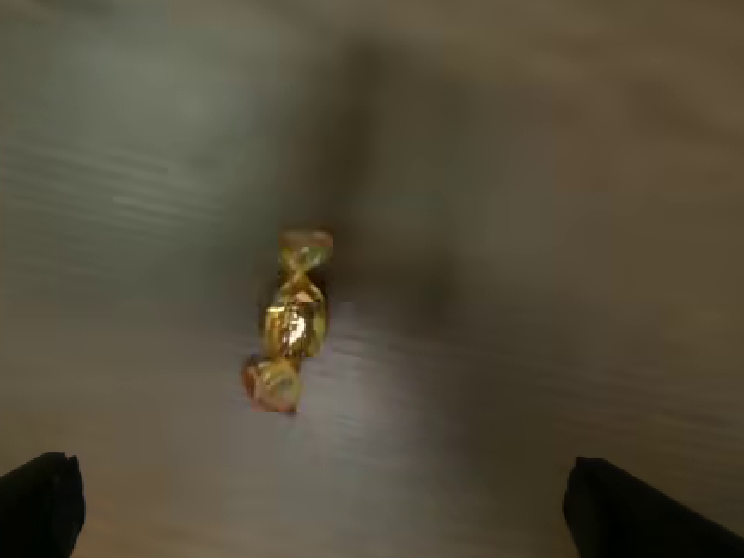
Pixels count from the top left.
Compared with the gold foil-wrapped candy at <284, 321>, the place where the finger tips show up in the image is lower.
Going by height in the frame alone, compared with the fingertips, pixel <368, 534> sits lower.
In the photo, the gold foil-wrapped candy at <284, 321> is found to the left of the gripper.
